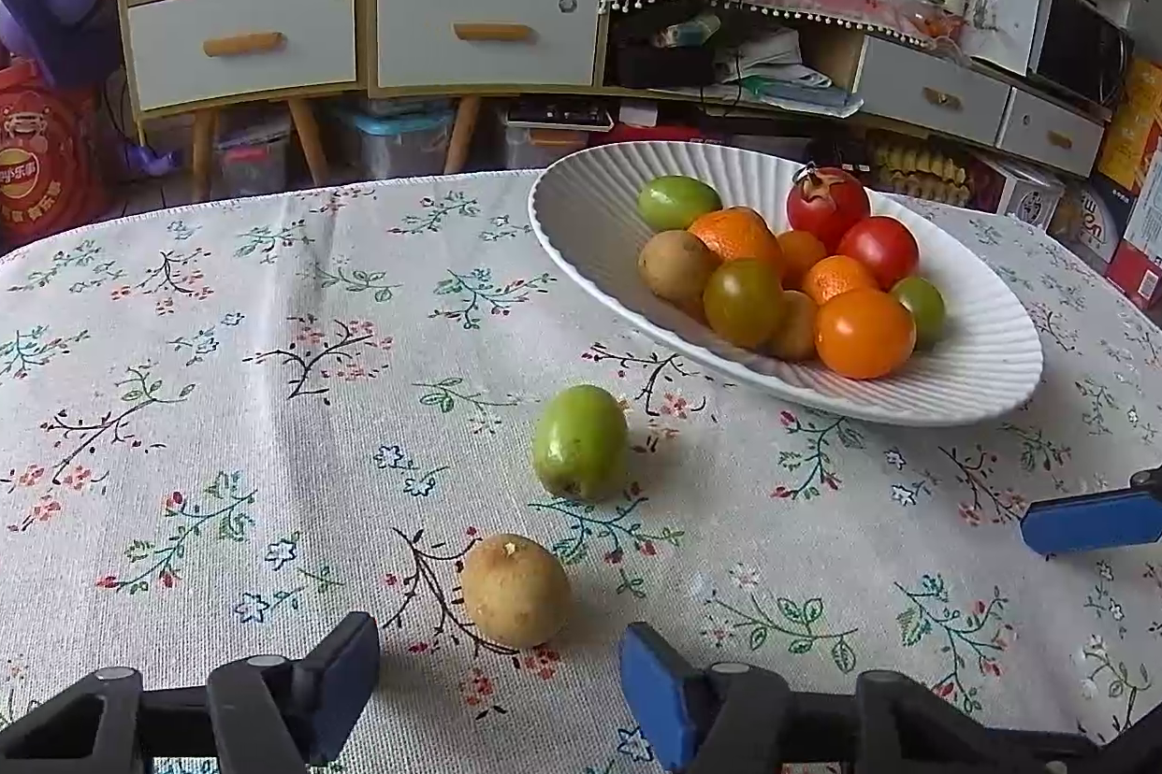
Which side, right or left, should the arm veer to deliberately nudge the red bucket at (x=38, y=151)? left
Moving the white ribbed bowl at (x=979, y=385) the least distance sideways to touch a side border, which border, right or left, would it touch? right
